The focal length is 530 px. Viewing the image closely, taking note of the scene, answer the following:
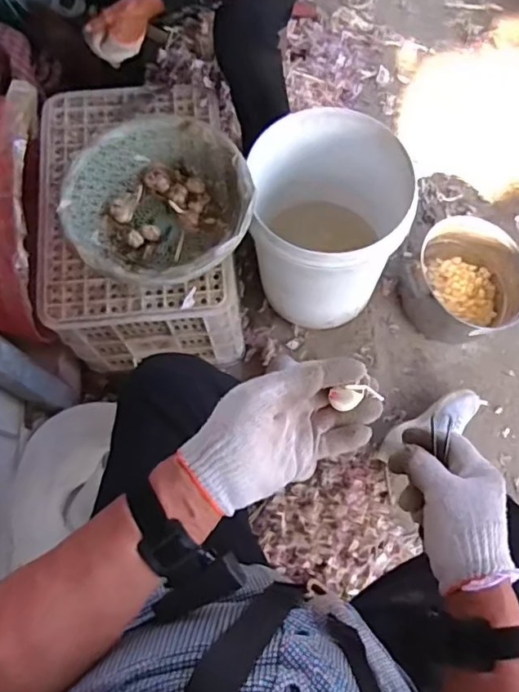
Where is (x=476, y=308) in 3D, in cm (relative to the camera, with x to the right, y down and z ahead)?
(60.0, -9.9, 142.4)

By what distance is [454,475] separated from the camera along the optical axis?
0.45 meters

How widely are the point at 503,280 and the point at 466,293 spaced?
100mm

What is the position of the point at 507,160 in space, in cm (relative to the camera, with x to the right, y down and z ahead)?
(84.4, -62.2, 179.0)

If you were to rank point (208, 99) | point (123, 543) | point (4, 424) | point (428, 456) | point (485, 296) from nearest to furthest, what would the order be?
point (123, 543) < point (428, 456) < point (4, 424) < point (208, 99) < point (485, 296)

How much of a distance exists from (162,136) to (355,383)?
0.83 metres

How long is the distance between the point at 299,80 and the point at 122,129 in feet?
2.33

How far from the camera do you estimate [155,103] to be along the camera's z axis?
128.1cm

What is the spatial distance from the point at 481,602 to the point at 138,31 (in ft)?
4.19

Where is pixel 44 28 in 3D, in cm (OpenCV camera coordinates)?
(-54.0, -80.2, 146.0)

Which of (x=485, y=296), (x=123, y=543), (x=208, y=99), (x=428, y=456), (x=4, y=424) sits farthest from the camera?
(x=485, y=296)

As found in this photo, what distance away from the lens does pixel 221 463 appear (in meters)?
0.40

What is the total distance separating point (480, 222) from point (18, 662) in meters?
1.37

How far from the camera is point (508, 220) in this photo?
1.63 m

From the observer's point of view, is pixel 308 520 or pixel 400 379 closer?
pixel 308 520

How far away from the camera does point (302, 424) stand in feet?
1.52

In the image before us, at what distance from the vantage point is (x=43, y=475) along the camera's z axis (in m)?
1.08

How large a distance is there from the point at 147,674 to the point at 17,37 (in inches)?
60.61

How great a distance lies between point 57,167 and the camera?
1.25m

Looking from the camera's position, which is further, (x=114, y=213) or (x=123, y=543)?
(x=114, y=213)

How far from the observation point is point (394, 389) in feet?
4.18

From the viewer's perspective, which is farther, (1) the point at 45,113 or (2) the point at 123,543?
(1) the point at 45,113

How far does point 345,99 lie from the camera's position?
1.69m
